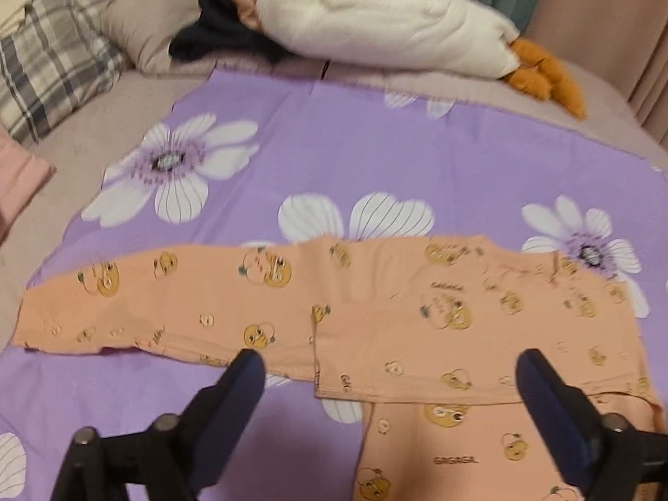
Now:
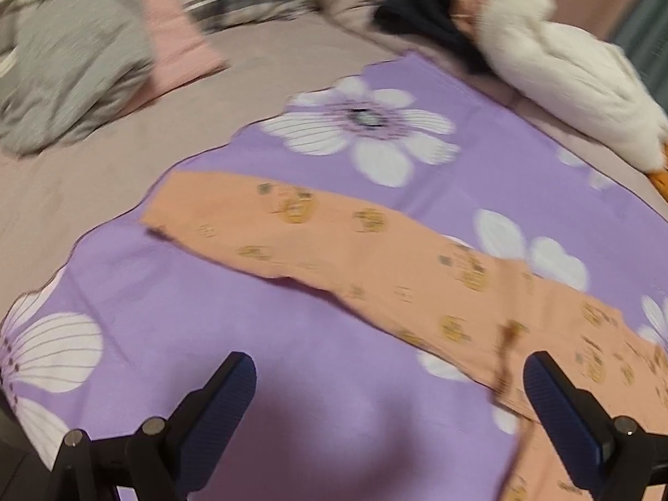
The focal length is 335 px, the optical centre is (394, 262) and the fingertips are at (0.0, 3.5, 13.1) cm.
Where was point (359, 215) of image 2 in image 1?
[157, 263]
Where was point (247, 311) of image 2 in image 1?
[92, 386]
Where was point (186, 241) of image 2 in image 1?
[45, 346]
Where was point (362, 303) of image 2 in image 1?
[161, 347]
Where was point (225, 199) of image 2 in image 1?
[61, 298]
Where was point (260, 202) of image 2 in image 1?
[83, 288]
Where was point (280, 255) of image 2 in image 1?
[99, 329]
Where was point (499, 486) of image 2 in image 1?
[353, 481]
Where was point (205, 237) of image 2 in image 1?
[55, 336]
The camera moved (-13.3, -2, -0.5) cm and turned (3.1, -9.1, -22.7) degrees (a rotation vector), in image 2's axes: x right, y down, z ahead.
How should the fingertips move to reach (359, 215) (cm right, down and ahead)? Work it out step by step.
In image 1: (157, 263)
Lens distortion: too large to triangulate
Depth by eye: about 28.7 cm
Right of the camera = (x - centre x) * depth / focal length = (359 - 394) * 28.7 / 335 = -3.0 cm
Down from the camera = (y - centre y) * depth / focal length = (215 - 262) * 28.7 / 335 = -4.0 cm
Offset = (right, down, depth) - fingertips = (-3.0, -4.0, 28.7) - (0.0, 3.5, 13.1) = (-3.0, -7.5, 15.6) cm
Between the fingers? no
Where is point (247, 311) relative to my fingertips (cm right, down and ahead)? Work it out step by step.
In image 1: (92, 386)
Lens distortion: too large to triangulate
Depth by eye: about 21.1 cm
Right of the camera: about -10.0 cm
Down from the camera: about 3.3 cm
Offset = (right, down, depth) - fingertips = (-10.0, 3.3, 21.1) - (0.0, 3.5, 13.1) = (-10.0, -0.2, 8.0) cm
Between the fingers? no
